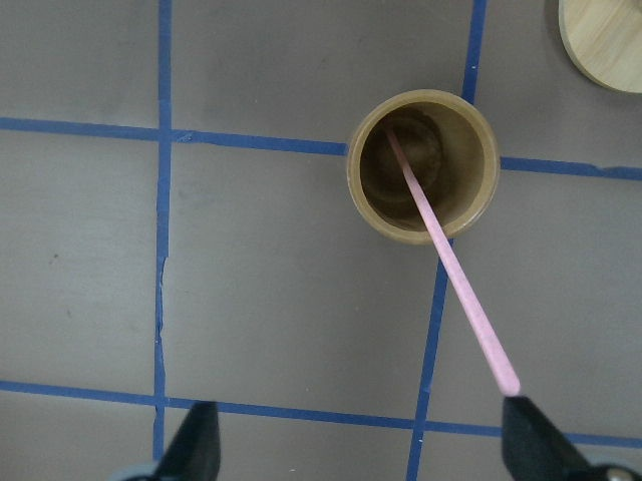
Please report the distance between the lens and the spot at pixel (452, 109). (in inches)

9.8

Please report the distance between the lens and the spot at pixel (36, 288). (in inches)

16.2

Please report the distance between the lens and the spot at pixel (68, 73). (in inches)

14.7

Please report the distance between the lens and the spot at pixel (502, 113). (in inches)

14.5

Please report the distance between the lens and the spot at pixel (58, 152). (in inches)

15.2

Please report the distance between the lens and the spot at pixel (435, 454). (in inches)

17.0

